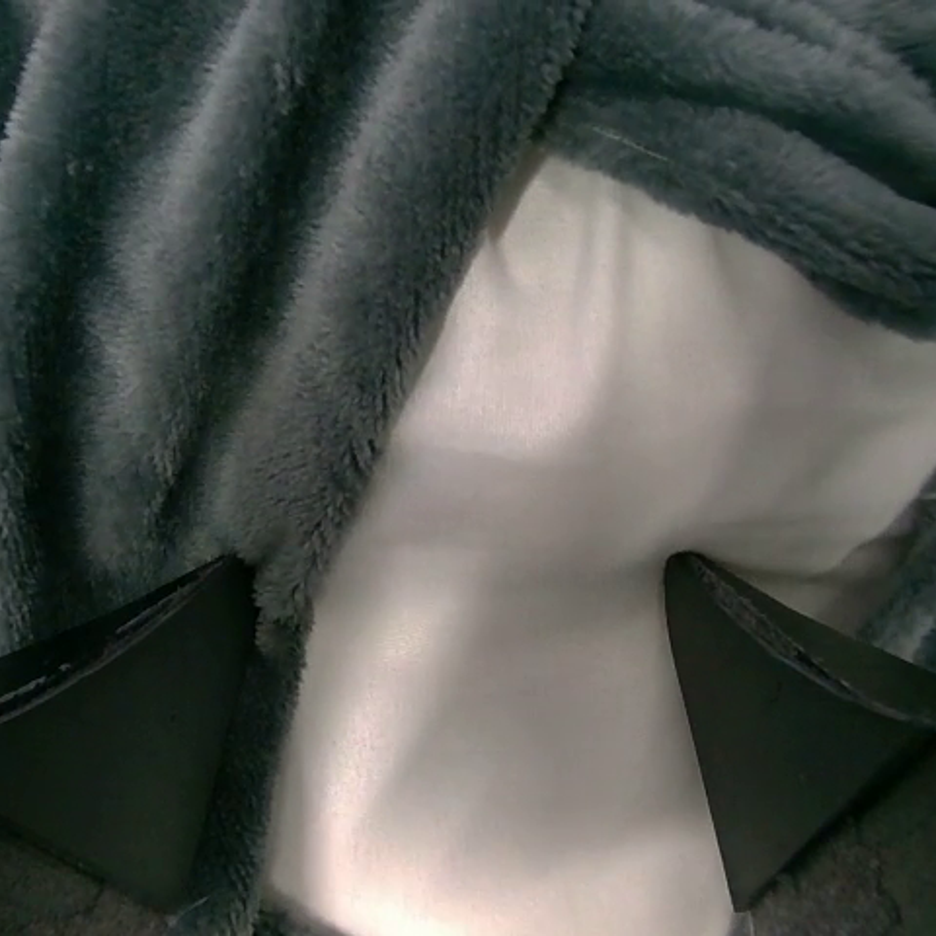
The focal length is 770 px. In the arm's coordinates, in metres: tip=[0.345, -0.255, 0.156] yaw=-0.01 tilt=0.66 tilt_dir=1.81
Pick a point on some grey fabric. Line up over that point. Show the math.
Grey fabric: at (172, 229)
Going straight down, the gripper lands at: (461, 565)
Error right in the image ~ -0.049 m
Error up in the image ~ 0.062 m
Image right, in the arm's axes = (cos(yaw), sin(yaw)) = (cos(-0.01), sin(-0.01)) = (1.000, -0.010)
Image up, in the arm's axes = (-sin(yaw), cos(yaw)) = (0.010, 1.000)
Move = error right * image right + error up * image up = -0.049 * (1.000, -0.010) + 0.062 * (0.010, 1.000) = (-0.048, 0.062) m
New position = tip + move = (0.345, -0.255) + (-0.048, 0.062) = (0.297, -0.193) m
Length of the move = sqrt((-0.048)**2 + 0.062**2) = 0.078 m
Lined up to begin with (within 0.02 m)? 0.078 >= 0.02, so no
